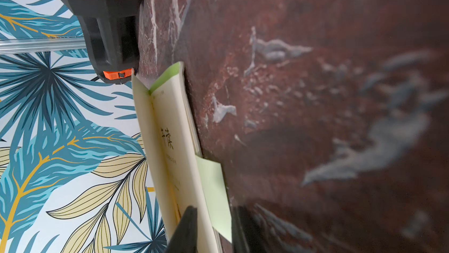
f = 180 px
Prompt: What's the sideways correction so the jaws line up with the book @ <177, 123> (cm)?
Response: Left 2.9 cm.

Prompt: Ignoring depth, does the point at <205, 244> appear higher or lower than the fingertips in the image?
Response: Lower.

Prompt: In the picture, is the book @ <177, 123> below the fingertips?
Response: No.

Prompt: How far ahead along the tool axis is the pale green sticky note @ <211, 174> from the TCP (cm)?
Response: Approximately 2.5 cm.

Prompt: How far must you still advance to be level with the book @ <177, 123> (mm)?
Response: Approximately 57 mm.

